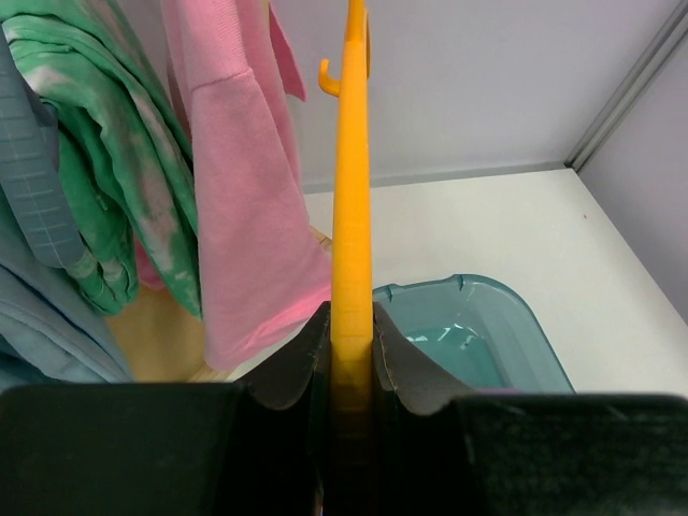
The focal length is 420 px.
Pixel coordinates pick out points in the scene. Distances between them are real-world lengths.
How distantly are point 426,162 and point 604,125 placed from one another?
0.345 m

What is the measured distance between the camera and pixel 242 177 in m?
0.175

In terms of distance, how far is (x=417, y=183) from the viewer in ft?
2.491

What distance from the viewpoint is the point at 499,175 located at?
79.8cm

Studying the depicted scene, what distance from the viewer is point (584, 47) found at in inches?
25.33

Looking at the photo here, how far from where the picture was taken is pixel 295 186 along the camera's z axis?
0.618 feet

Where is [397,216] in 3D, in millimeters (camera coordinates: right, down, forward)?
(80, -71, 709)

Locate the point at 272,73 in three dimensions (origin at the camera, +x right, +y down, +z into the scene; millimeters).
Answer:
(-37, -88, 198)

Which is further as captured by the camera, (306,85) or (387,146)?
(387,146)

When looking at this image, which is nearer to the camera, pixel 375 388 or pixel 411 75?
pixel 375 388

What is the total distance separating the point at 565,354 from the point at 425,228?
28.2 centimetres

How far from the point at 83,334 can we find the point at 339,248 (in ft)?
0.728

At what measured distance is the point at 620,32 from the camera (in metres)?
0.637

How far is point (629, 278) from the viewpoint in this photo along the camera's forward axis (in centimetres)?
69.4

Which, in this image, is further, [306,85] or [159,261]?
[306,85]

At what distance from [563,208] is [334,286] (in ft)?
2.554

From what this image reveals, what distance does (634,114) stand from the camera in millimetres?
737

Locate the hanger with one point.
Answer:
(353, 215)
